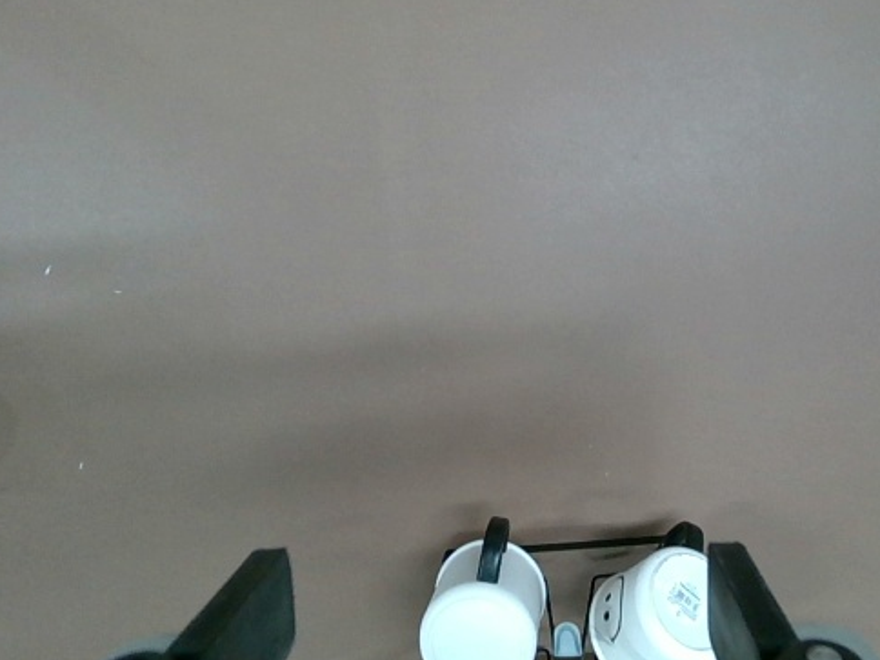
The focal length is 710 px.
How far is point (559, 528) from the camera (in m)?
0.660
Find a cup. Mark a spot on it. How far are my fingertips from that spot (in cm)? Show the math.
Where the fingertips would meet: at (501, 557), depth ≈ 16.4 cm
Cup: at (484, 611), depth ≈ 50.7 cm
Forward = object depth - fingertip depth = 50.7 - 16.4 = 34.3 cm
Right of the fingertips ≈ -3.5 cm
Down from the fingertips ≈ 16.5 cm
Total distance = √(forward² + right² + down²) = √(34.3² + (-3.5)² + 16.5²) = 38.2 cm
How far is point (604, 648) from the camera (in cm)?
54.2
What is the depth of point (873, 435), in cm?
64.4
